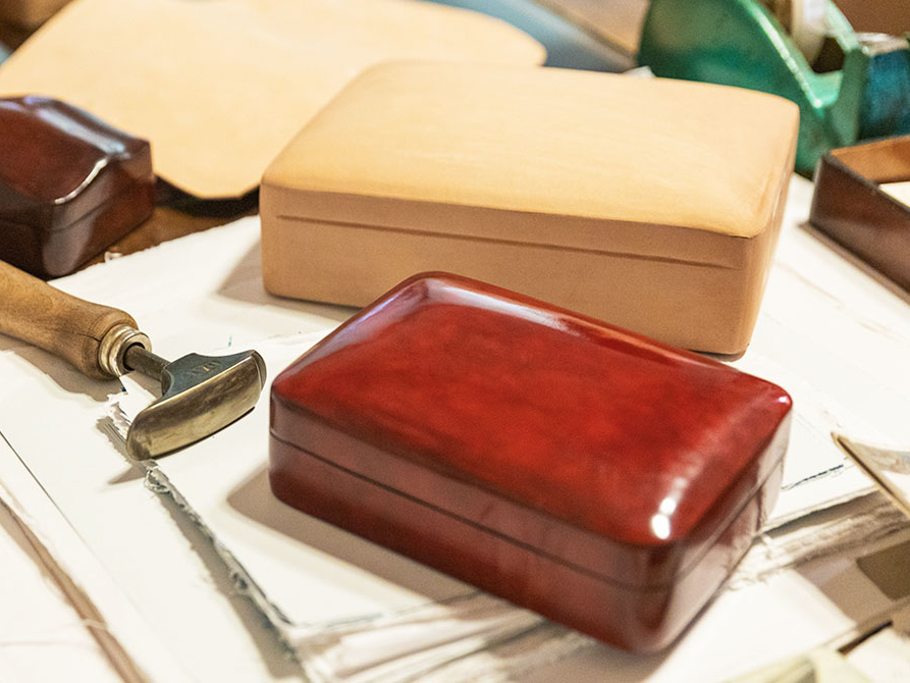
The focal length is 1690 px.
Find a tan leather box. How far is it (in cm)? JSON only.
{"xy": [537, 193], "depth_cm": 61.5}
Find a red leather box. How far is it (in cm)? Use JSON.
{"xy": [532, 453], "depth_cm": 49.2}
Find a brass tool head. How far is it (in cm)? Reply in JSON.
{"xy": [192, 398], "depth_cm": 55.7}
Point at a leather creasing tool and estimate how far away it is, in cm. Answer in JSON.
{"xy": [100, 349], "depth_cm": 60.1}
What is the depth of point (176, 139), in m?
0.794
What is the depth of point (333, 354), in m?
0.534
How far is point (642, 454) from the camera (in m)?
0.489
